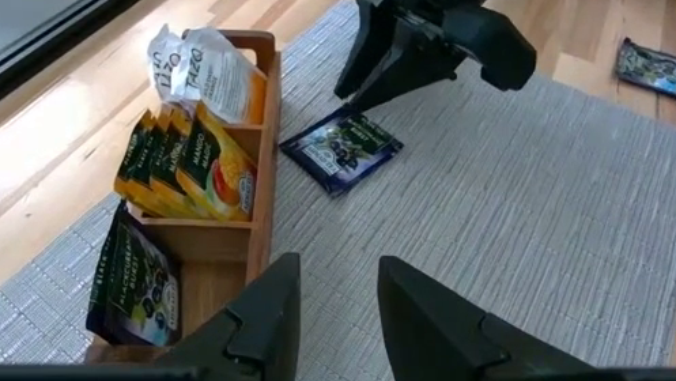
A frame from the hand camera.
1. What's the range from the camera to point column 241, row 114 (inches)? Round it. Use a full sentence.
The estimated depth of point column 241, row 114 from the camera is 11 in.
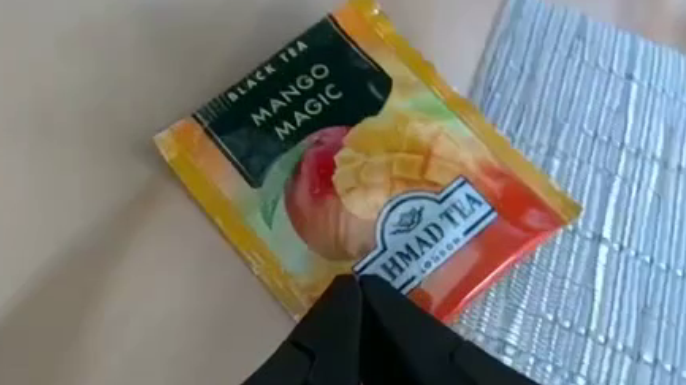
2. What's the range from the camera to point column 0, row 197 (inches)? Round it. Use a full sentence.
The estimated depth of point column 0, row 197 from the camera is 6 in.
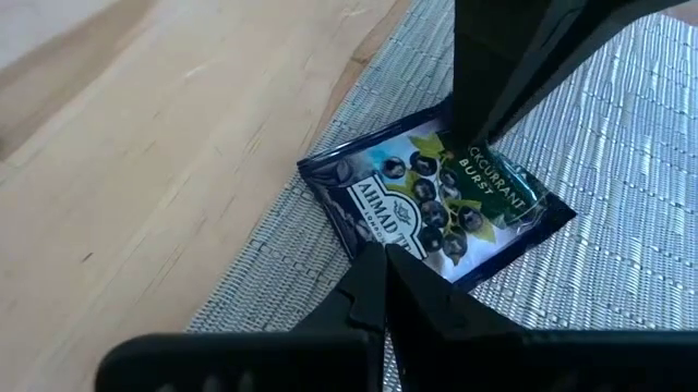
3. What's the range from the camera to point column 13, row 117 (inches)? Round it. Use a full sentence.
The estimated depth of point column 13, row 117 from the camera is 5 in.
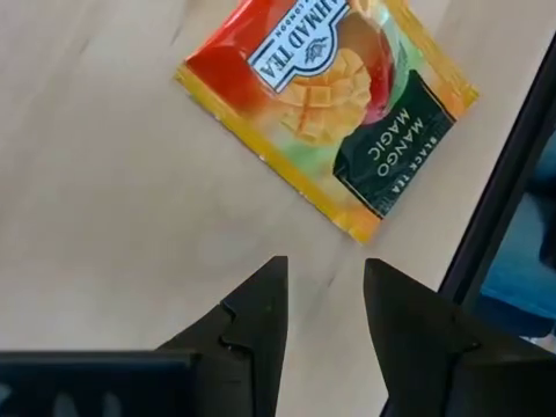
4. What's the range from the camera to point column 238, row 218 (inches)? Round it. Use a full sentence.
The estimated depth of point column 238, row 218 from the camera is 4 in.
